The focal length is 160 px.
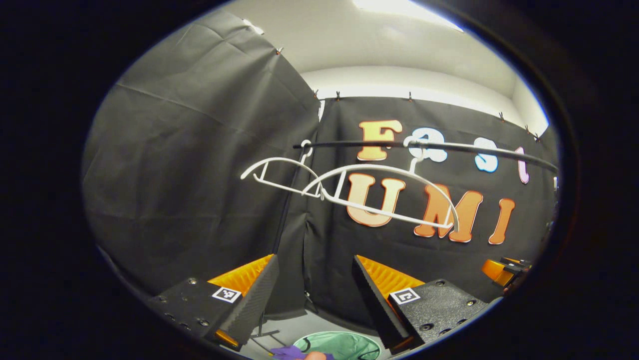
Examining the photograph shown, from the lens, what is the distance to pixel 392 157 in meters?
0.780

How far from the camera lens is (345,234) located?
838 mm

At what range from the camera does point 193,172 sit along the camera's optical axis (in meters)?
0.403

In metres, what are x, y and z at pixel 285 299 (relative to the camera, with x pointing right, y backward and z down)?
(-0.211, -0.742, 0.842)

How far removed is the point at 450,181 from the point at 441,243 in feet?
1.144

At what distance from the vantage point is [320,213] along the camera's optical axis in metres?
0.949

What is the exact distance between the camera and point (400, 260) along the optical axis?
63.8 cm

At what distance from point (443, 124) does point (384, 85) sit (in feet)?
4.166

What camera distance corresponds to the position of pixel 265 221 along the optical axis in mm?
721

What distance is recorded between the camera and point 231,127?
1.678 ft

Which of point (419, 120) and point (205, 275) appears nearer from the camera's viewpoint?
point (205, 275)

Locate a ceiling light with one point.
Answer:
(399, 7)

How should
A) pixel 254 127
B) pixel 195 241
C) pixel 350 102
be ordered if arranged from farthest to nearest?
pixel 350 102, pixel 254 127, pixel 195 241

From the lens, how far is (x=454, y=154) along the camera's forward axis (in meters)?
0.610

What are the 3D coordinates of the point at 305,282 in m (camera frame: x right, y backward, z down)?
(-0.094, -0.902, 0.780)

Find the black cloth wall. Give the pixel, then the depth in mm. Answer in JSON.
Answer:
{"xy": [199, 165], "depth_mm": 420}

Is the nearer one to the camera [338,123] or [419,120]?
[419,120]

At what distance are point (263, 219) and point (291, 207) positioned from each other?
21.1cm

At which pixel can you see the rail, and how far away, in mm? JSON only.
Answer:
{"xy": [449, 147], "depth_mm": 240}

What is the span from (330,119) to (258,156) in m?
0.665

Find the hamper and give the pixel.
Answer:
(344, 345)
